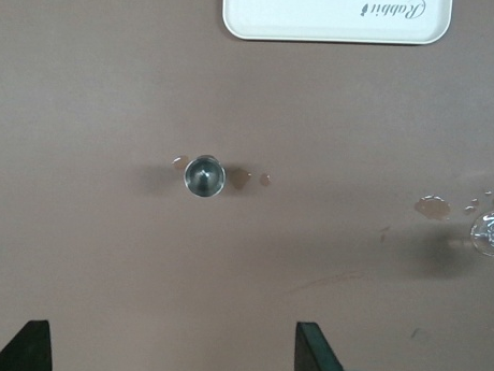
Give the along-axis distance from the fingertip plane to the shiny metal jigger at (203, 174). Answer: 40.8 cm.
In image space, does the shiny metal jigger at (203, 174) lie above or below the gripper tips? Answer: Above.
